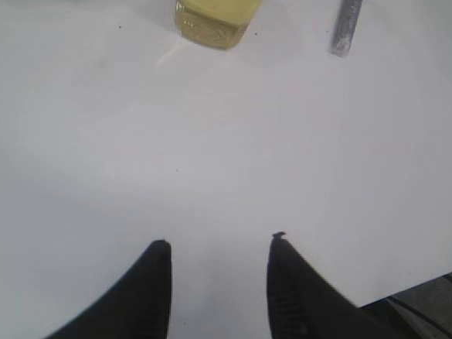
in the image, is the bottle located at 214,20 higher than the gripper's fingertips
yes
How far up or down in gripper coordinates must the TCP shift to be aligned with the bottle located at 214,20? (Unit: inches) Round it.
3 inches up
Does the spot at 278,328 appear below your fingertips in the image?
yes
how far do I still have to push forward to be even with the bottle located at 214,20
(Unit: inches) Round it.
~8 inches
